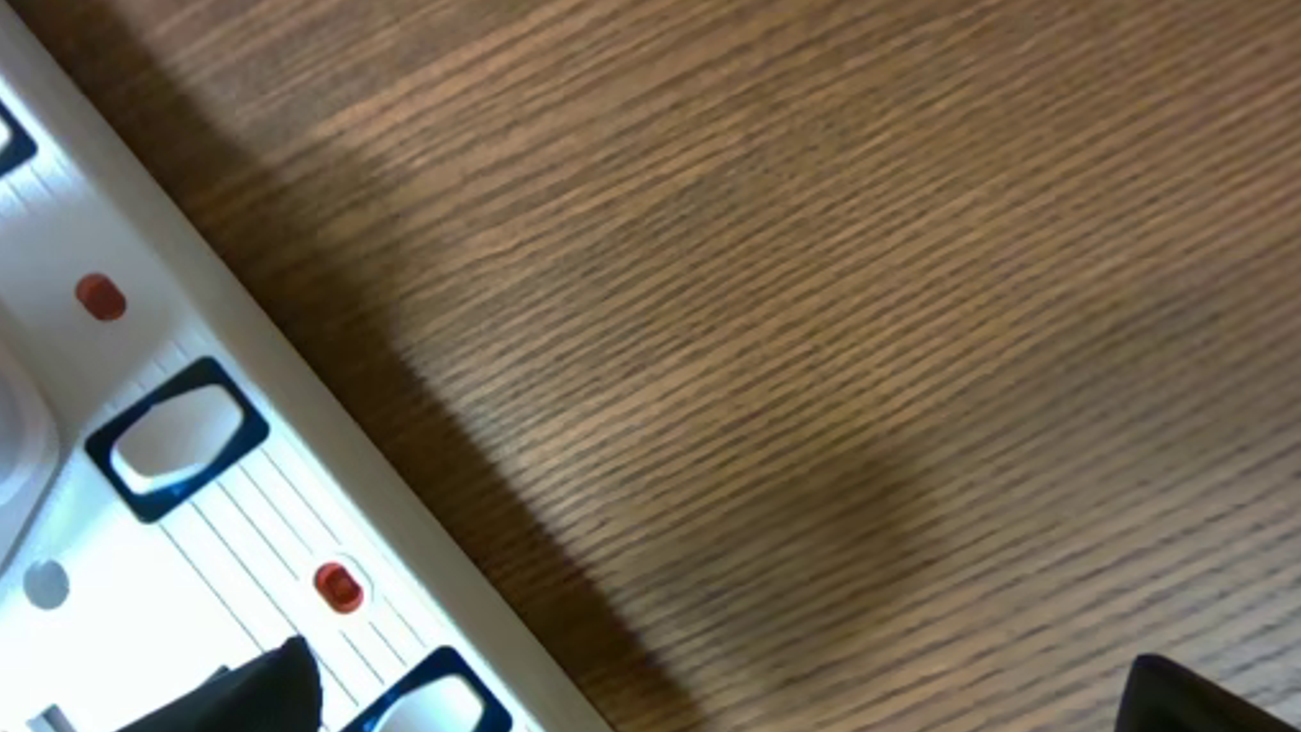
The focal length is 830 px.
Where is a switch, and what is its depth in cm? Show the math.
Position in the image: (177, 433)
Edge pixels: (126, 484), (228, 391)
Apparent size = √((228 - 126)² + (484 - 391)²) = 138 px
True size ≈ 1.8 cm
Depth = focal length · true size / apparent size = 830 · 1.8 / 138 = 10.8 cm
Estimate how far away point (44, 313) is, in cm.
11.6
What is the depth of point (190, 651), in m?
0.115
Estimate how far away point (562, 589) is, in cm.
13.3
